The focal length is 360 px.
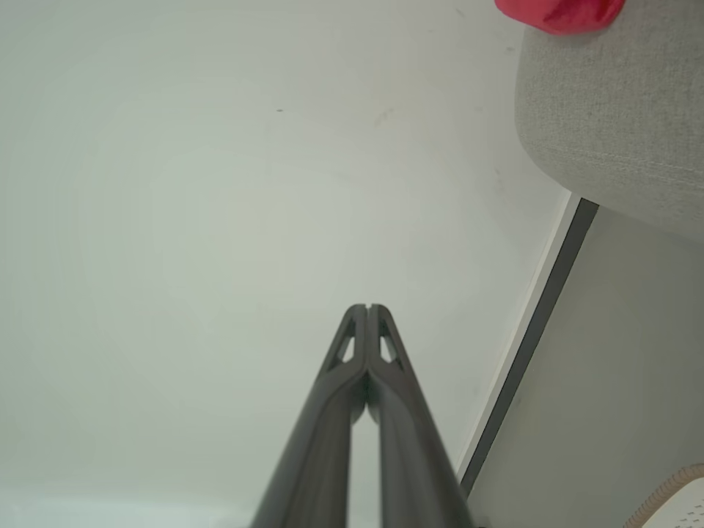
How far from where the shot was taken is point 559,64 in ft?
0.884

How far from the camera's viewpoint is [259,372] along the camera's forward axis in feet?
2.539

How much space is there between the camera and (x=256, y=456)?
0.872 meters

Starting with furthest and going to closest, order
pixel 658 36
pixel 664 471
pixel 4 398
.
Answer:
pixel 4 398 → pixel 664 471 → pixel 658 36

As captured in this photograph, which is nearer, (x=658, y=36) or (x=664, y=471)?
(x=658, y=36)

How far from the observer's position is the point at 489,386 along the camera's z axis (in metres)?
0.812

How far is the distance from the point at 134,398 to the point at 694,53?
0.986m

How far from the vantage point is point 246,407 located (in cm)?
81.0

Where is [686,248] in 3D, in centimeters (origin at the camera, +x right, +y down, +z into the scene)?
(47.6, -2.3, 47.1)

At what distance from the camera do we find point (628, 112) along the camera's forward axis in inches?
8.16

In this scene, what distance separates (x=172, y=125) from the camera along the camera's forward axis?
1.920 ft

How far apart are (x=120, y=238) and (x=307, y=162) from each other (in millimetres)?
359

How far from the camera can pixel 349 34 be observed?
1.788 ft

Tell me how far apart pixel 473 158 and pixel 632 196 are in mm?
401

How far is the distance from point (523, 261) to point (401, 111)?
0.371m

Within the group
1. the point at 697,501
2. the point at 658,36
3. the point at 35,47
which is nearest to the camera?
the point at 658,36

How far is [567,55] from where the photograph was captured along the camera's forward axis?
0.258 m

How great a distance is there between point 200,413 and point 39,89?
0.669 m

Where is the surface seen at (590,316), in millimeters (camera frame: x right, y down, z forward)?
(447, 97, 634)

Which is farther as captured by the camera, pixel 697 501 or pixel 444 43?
pixel 444 43

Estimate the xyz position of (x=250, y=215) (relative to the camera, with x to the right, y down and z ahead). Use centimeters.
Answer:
(-17.9, -8.5, 64.3)

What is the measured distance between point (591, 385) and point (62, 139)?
0.983 meters

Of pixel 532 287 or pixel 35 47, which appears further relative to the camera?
pixel 532 287
